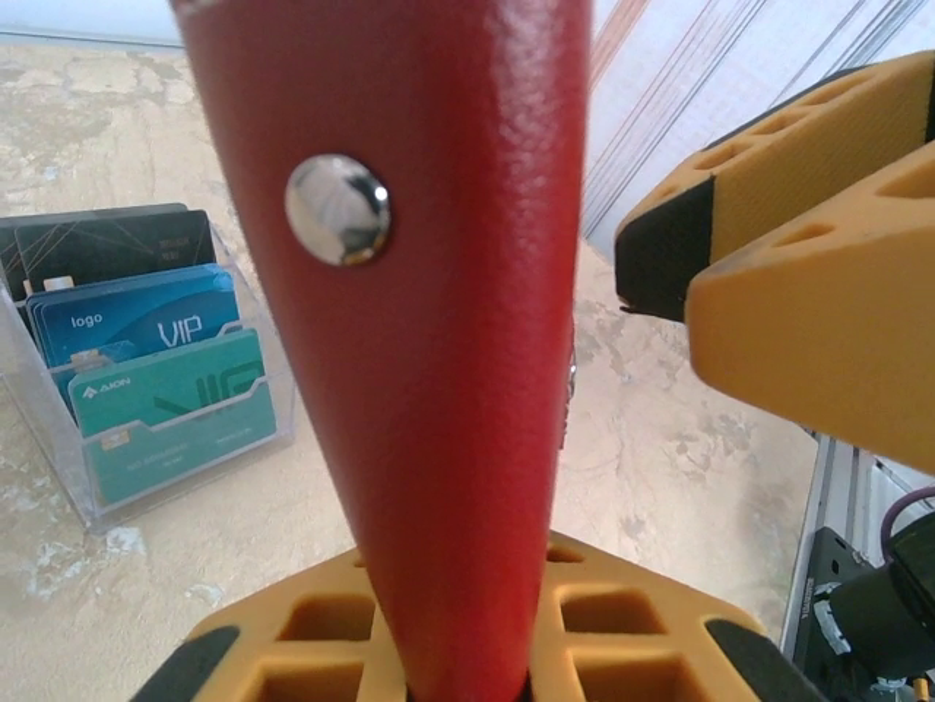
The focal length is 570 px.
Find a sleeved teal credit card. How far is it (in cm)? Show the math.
Position in the image: (161, 416)
Edges: (87, 441), (269, 391)
Apparent span = √((269 - 87)² + (441 - 391)²) = 189 px
Physical span ≈ 8.4 cm
Distance = focal length · physical span / apparent span = 570 · 8.4 / 189 = 25.3 cm
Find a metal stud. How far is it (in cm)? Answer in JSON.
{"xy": [336, 201], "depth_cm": 3.4}
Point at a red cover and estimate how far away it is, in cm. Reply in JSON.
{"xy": [430, 350], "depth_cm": 3.6}
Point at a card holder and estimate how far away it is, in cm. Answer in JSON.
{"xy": [222, 423], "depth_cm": 27.7}
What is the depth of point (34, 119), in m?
0.39
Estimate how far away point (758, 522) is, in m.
0.46
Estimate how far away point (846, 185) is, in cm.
10.0
